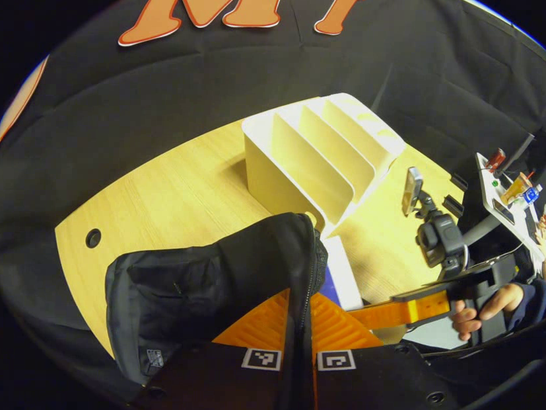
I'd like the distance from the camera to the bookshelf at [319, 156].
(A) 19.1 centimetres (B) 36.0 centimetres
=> B
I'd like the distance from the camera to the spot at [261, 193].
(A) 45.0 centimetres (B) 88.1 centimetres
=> A
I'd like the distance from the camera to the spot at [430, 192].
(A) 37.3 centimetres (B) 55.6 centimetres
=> B
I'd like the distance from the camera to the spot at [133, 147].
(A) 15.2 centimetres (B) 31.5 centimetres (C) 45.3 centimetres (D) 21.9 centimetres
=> C
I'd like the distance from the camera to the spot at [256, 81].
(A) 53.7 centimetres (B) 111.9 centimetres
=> A
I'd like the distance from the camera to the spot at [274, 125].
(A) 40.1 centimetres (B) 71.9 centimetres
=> A
